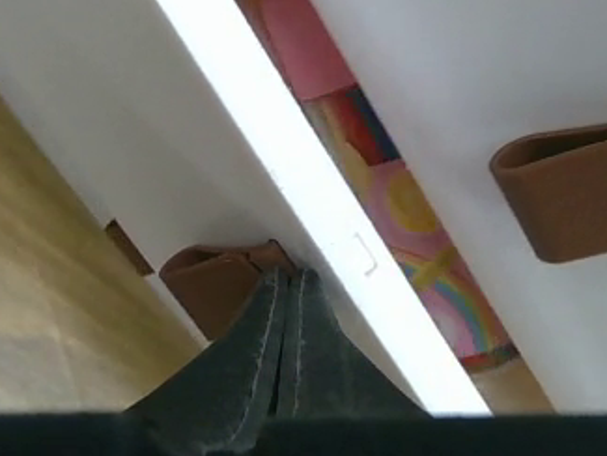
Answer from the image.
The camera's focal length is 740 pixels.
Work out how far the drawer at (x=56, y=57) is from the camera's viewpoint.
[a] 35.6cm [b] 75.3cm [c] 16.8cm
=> [c] 16.8cm
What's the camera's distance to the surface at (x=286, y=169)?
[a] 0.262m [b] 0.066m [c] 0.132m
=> [c] 0.132m
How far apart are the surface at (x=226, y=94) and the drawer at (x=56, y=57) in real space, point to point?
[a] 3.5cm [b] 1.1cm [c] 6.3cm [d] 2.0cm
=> [c] 6.3cm
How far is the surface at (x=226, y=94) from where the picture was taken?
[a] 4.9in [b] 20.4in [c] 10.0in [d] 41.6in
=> [a] 4.9in
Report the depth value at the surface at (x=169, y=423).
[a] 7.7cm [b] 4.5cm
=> [a] 7.7cm
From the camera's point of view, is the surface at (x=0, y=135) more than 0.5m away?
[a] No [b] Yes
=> [a] No
